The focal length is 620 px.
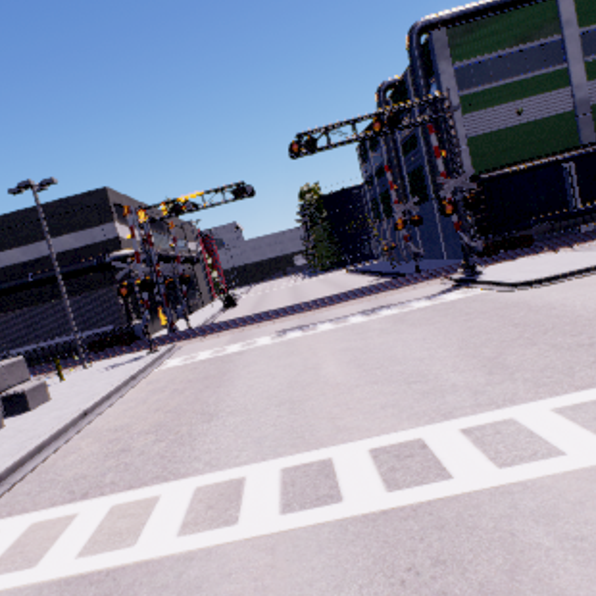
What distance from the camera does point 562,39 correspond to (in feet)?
141

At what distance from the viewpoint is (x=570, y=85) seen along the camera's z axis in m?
43.2

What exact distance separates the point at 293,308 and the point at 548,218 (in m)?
15.9

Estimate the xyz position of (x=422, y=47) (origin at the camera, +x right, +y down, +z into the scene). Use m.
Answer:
(8.27, -16.93, 45.32)

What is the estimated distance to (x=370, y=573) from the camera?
19.2ft

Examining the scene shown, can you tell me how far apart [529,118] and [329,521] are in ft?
136

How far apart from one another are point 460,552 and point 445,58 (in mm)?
41468

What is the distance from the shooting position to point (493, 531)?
620 centimetres

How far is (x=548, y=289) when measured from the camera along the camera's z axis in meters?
22.6

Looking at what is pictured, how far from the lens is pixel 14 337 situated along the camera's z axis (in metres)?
38.3

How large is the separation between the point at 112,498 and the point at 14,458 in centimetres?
494

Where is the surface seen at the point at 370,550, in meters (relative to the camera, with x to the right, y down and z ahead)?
(0.74, 2.68, 6.30)

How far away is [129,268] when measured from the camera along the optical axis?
31.3 meters

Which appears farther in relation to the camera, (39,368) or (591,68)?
(591,68)

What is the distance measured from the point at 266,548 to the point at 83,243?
39529 mm

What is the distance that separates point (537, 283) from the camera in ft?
79.0

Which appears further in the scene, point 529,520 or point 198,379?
point 198,379

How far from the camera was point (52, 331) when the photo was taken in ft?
126

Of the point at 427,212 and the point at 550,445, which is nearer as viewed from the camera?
the point at 550,445

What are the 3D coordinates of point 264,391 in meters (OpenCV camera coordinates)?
(-0.94, 2.53, 16.05)

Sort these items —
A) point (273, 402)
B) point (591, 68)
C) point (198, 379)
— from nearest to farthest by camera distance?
point (273, 402)
point (198, 379)
point (591, 68)

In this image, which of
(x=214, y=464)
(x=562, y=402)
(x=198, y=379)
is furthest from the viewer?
(x=198, y=379)

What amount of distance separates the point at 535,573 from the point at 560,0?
148ft
